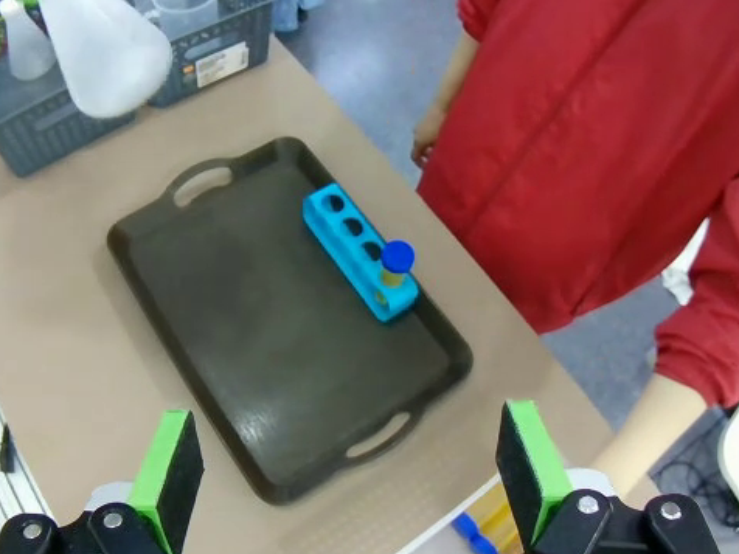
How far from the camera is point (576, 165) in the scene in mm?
572

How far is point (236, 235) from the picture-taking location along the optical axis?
0.685m

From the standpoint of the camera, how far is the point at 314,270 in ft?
2.225

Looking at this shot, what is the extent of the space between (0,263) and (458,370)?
59.3 centimetres

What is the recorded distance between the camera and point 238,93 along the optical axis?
0.788 m

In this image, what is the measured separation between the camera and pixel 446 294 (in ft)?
2.270

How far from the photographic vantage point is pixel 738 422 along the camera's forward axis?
2.190ft

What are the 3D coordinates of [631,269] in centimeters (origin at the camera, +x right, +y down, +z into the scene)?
(31.3, -0.7, 62.7)

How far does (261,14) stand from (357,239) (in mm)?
363

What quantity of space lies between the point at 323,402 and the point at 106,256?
325 millimetres

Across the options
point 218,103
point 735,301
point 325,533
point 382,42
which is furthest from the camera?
point 382,42

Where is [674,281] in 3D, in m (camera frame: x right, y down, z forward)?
(1.073, 0.023, 1.790)

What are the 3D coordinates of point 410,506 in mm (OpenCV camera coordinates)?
(46, 250, 580)

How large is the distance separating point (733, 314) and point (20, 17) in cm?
97.2

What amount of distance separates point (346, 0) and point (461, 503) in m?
2.203

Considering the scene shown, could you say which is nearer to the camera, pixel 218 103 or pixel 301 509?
pixel 301 509

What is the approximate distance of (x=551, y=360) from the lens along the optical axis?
2.205ft

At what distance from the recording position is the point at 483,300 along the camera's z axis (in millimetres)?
693

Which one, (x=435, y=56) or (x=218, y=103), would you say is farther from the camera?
(x=435, y=56)

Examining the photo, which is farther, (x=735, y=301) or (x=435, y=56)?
(x=435, y=56)

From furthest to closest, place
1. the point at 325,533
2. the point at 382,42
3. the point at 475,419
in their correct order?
the point at 382,42 > the point at 475,419 > the point at 325,533

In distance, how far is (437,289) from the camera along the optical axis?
2.273 ft

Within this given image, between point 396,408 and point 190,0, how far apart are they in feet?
2.142
